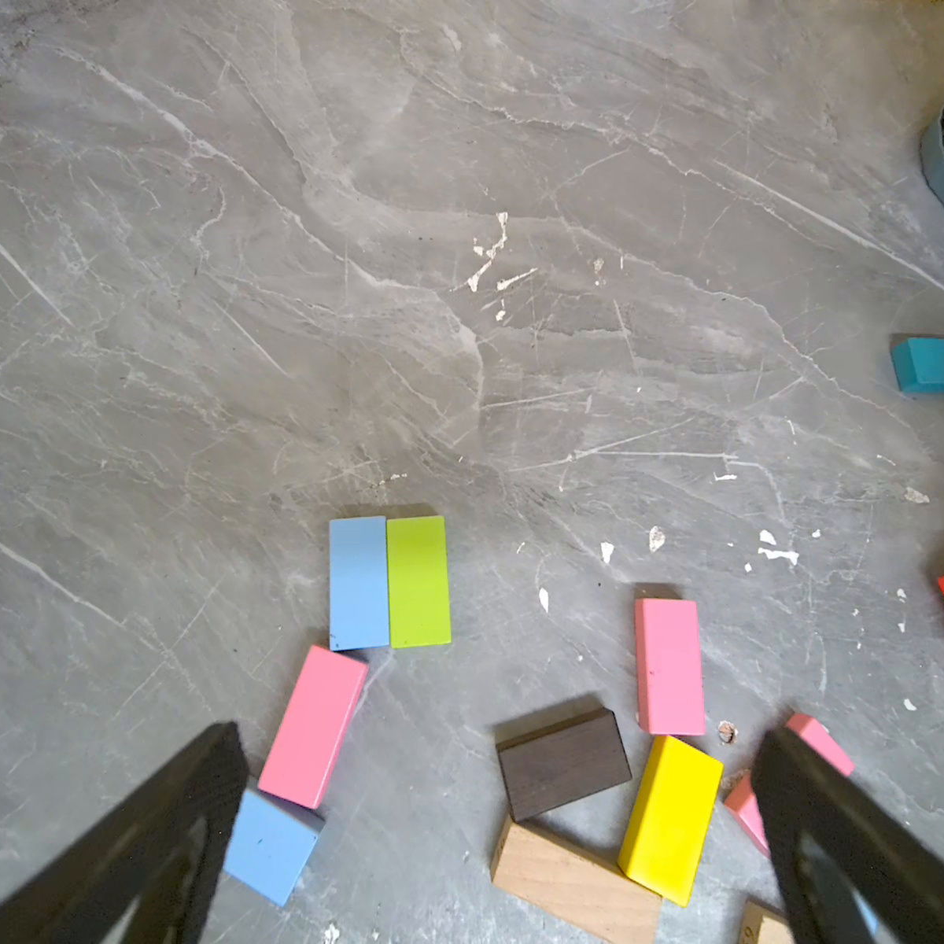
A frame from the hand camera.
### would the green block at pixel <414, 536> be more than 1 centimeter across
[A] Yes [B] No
[A] Yes

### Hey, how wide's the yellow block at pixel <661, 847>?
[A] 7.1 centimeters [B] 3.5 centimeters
[B] 3.5 centimeters

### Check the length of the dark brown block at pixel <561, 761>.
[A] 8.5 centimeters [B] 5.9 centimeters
[B] 5.9 centimeters

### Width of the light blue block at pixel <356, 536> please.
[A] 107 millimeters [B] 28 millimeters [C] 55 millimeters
[B] 28 millimeters

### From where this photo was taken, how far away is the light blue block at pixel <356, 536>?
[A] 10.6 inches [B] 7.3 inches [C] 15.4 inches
[A] 10.6 inches

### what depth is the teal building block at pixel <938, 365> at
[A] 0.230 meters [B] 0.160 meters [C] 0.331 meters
[C] 0.331 meters

